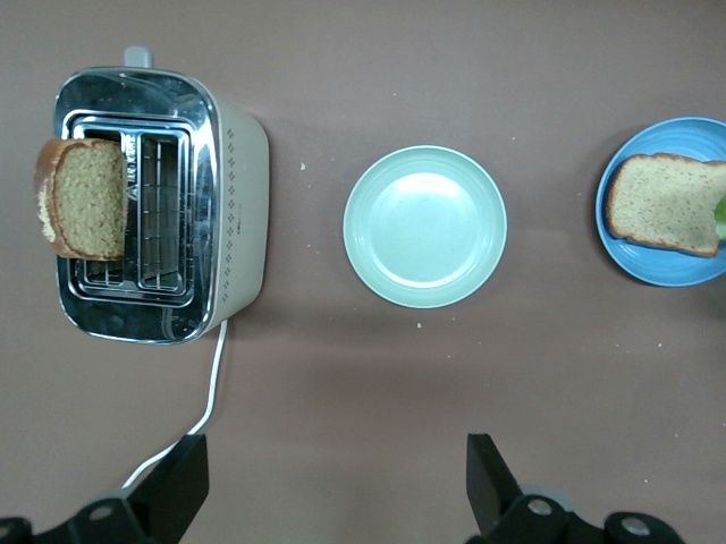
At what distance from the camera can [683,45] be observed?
0.516 m

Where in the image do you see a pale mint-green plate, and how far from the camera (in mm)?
(425, 227), 558 mm

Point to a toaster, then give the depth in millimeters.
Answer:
(233, 193), 430 millimeters

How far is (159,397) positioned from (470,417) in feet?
1.438

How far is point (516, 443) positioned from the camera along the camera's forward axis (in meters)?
0.602

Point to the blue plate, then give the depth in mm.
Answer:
[635,258], 542 mm

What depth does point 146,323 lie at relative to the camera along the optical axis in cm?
41.1

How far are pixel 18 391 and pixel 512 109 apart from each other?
31.01 inches

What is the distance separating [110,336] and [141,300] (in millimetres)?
48

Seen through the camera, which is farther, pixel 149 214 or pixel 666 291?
pixel 666 291

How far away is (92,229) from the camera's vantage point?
15.25 inches

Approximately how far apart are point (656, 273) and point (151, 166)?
0.583 meters

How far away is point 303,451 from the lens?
62.2cm

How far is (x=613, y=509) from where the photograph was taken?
0.607m

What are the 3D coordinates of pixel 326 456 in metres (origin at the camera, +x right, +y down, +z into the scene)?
(-0.058, 0.255, 0.621)

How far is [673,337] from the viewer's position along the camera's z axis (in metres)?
0.567

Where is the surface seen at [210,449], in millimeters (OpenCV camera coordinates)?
(-226, 250, 631)

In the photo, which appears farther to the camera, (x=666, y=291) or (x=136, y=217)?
(x=666, y=291)

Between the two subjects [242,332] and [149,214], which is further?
[242,332]

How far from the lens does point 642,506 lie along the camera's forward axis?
1.981ft
